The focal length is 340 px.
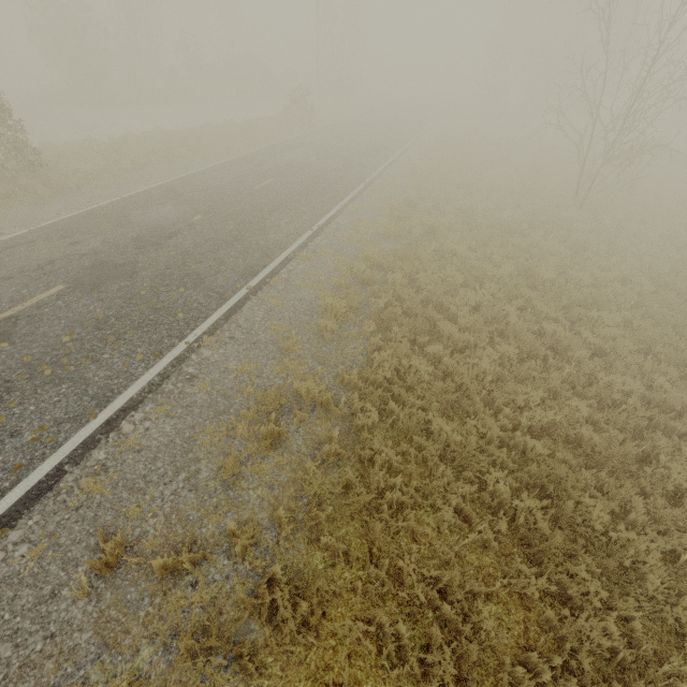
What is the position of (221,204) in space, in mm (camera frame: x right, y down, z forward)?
(-4495, -5128, 12672)

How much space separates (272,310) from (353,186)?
10308 millimetres

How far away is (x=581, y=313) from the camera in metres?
9.41

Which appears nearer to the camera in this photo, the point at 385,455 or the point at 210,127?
the point at 385,455

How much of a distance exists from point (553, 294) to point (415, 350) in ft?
14.3

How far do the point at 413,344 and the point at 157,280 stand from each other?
21.5 feet

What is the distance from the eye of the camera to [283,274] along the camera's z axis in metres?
9.82

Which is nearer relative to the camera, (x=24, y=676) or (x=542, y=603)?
(x=24, y=676)

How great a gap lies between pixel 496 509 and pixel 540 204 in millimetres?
16514

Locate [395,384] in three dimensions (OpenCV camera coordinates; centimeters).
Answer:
(109, 86, 716)

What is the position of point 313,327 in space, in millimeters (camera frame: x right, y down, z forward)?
(-700, -369, 8141)

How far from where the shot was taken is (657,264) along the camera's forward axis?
11.7m

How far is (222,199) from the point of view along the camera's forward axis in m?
13.1

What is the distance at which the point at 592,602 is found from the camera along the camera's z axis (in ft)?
14.7

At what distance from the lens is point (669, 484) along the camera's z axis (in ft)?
18.0

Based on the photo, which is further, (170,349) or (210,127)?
(210,127)

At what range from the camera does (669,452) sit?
6.08 metres

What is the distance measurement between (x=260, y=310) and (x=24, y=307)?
4.89 metres

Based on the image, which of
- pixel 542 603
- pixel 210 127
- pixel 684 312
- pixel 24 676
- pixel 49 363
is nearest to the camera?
pixel 24 676

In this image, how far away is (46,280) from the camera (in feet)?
26.7

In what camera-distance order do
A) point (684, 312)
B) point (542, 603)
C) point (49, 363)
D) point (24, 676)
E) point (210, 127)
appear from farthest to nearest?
point (210, 127) → point (684, 312) → point (49, 363) → point (542, 603) → point (24, 676)

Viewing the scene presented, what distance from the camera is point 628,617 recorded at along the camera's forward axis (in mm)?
4457
